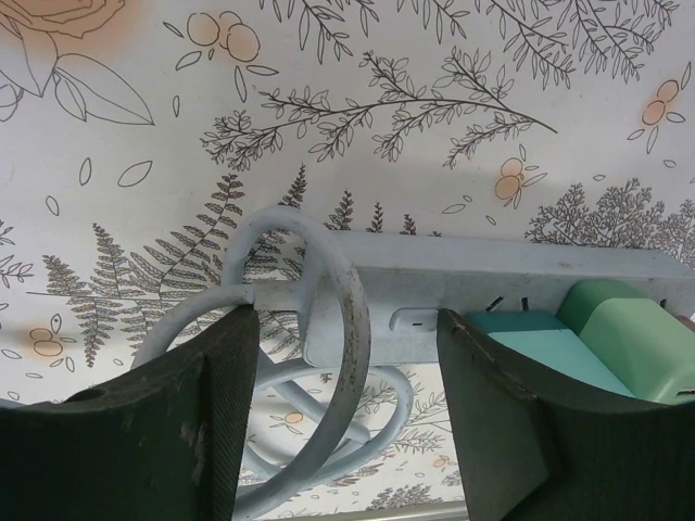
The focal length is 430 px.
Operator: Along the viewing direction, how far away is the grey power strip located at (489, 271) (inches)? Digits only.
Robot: 6
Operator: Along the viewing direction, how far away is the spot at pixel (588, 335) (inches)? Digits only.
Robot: 6
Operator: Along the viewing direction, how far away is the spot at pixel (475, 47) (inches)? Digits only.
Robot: 5
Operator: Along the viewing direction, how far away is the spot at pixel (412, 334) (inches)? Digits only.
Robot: 6
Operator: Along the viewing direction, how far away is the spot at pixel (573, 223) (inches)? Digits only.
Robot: 7
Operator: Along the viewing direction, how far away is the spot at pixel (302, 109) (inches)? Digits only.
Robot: 5
